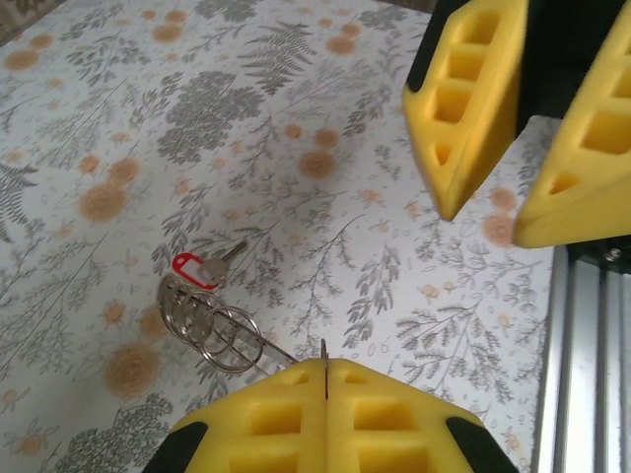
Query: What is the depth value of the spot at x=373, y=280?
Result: From the lens, the spot at x=373, y=280 is about 352 mm away.
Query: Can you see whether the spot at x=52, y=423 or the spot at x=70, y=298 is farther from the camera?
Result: Of the spot at x=52, y=423 and the spot at x=70, y=298, the one with the larger depth is the spot at x=70, y=298.
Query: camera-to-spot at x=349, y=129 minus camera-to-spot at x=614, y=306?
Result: In this image, the spot at x=349, y=129 is behind the spot at x=614, y=306 by roughly 96 mm.
